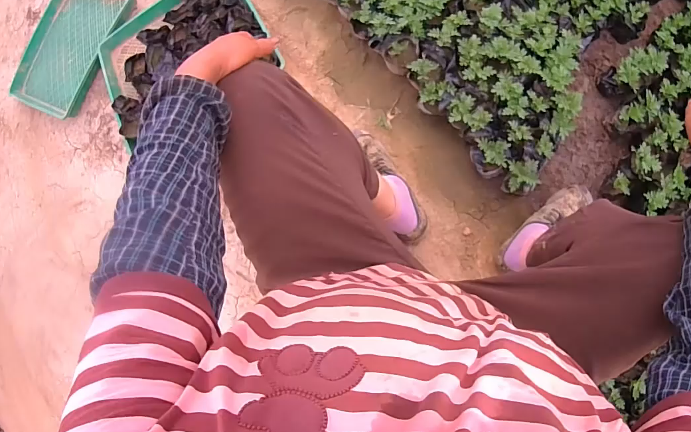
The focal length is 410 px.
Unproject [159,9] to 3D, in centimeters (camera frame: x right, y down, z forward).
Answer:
(-49.4, -54.4, 89.8)

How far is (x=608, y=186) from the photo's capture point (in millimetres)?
701

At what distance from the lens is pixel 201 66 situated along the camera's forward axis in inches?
16.03

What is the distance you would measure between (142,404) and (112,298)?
89mm

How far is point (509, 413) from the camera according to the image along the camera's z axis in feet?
0.695

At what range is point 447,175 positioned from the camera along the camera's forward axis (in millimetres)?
814

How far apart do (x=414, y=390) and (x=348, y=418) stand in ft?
0.146

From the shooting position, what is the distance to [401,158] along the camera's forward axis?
2.666 ft

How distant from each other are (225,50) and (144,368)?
36.1cm

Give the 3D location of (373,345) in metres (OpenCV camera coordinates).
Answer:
(0.017, 0.080, 0.244)

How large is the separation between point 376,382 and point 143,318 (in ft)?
0.491

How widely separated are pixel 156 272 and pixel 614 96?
0.916 metres

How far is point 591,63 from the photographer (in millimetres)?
790

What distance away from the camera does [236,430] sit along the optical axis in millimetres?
175

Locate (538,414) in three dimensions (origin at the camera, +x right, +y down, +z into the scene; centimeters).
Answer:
(12.1, 12.5, 21.7)

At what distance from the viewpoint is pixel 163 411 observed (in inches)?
7.20

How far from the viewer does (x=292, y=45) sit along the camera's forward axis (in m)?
0.881
